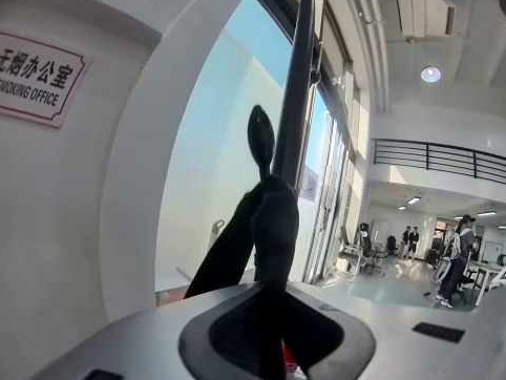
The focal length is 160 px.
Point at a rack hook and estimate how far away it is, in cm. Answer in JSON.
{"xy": [259, 131], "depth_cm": 10.9}
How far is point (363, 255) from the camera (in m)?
3.264
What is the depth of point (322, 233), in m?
1.918
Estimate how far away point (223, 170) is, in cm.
75.6
